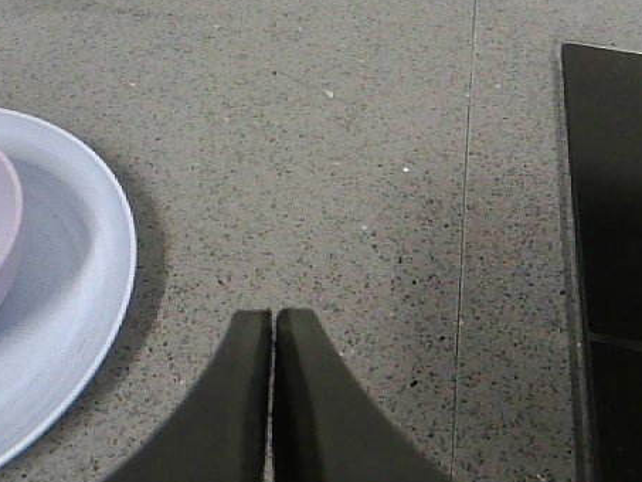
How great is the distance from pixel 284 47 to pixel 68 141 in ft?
0.567

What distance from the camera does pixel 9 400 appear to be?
309 millimetres

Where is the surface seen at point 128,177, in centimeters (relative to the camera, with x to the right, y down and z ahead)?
(-11.0, -3.6, 39.9)

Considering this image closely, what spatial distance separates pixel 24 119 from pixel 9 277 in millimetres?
119

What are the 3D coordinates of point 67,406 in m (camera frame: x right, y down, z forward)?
(-0.102, 0.066, 0.287)

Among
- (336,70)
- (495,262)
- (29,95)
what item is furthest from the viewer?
(336,70)

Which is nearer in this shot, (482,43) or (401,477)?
(401,477)

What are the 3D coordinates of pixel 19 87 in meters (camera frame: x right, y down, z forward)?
(-0.193, -0.099, 0.439)

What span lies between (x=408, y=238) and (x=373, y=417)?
0.303 meters

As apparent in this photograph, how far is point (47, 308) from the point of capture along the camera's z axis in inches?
13.27

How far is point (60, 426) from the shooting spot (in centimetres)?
31.1

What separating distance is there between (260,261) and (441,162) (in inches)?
5.08

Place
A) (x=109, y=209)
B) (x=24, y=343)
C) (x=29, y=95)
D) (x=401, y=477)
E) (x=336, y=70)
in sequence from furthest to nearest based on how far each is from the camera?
(x=336, y=70)
(x=29, y=95)
(x=109, y=209)
(x=24, y=343)
(x=401, y=477)

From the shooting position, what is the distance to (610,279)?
37.8cm

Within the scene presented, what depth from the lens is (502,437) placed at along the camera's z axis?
32.6 cm

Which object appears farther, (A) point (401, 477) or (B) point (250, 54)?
(B) point (250, 54)

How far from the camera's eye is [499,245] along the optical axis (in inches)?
15.32

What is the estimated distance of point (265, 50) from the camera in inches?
18.72

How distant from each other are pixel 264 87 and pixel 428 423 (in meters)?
0.236

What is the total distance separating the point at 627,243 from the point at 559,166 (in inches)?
2.42

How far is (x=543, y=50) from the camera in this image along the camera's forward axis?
496 millimetres

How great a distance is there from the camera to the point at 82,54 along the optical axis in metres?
0.462

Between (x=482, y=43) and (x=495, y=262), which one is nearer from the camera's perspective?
(x=495, y=262)
